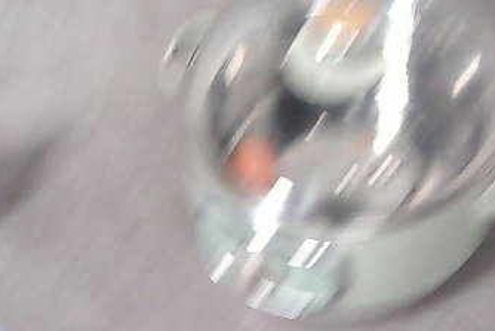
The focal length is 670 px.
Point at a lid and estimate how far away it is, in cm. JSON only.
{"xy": [400, 103], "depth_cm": 55.9}
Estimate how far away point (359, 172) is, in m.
0.581
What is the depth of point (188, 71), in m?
0.530
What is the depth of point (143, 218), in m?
0.624
